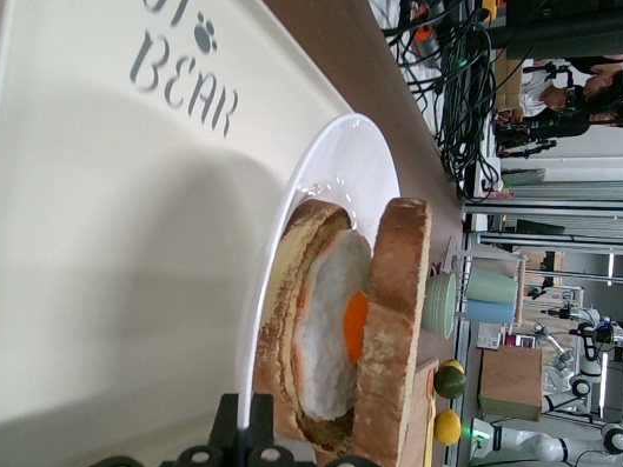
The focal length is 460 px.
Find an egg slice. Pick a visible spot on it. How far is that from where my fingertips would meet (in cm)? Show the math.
Where the fingertips would meet: at (246, 421), depth ~ 16.4 cm
Egg slice: at (324, 372), depth ~ 18.6 cm
Forward = object depth - fingertip depth = 18.6 - 16.4 = 2.2 cm
Right of the fingertips ~ 3.1 cm
Down from the fingertips ~ -1.2 cm
Straight-line distance = sqrt(forward**2 + right**2 + down**2) = sqrt(2.2**2 + 3.1**2 + (-1.2)**2) = 4.0 cm
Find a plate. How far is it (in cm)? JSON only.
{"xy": [345, 169], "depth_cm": 23.1}
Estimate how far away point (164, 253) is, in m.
0.225
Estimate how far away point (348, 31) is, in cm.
42.9
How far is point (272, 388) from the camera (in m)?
0.180
